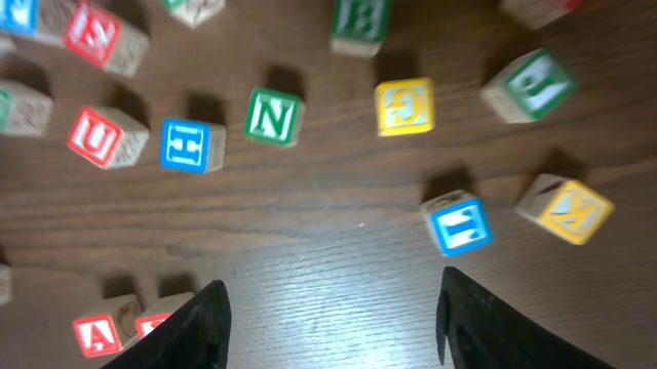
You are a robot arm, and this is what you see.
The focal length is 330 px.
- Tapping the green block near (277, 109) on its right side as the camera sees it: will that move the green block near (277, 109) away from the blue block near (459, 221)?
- yes
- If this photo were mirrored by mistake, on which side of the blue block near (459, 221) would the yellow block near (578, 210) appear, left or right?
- left
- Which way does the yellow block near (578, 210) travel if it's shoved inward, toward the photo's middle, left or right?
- left
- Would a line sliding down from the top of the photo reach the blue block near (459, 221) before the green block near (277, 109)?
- no
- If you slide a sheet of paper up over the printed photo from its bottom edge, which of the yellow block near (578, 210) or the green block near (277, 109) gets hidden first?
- the yellow block
